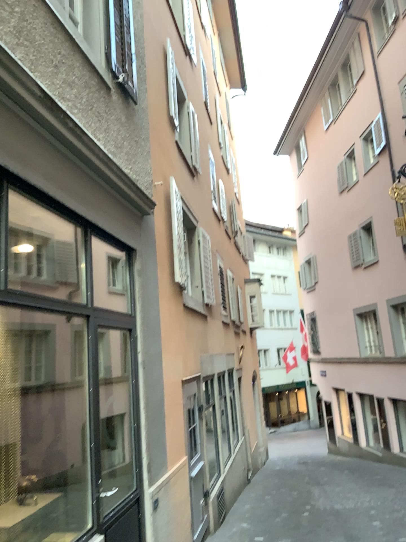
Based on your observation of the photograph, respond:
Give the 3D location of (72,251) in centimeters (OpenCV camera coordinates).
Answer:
(-98, -13, 336)

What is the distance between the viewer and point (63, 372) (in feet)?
15.7

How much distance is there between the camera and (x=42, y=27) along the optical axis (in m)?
3.00

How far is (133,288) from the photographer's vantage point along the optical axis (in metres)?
4.61

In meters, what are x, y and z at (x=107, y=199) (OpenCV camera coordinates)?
(-0.83, -0.61, 3.95)

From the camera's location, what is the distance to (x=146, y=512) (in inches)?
159

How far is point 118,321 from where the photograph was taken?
12.9 ft

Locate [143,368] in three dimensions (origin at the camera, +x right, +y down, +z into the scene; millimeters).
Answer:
(-600, 988, 4535)

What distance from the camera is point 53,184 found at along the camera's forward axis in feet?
9.89

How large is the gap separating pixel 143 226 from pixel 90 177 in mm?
1168

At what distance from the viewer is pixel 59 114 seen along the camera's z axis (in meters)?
2.91

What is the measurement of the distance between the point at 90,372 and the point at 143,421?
1256mm

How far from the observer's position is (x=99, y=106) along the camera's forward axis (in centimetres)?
394

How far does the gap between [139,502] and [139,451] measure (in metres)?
0.43

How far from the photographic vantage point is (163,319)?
4820 millimetres

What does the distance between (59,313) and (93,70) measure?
7.21 ft
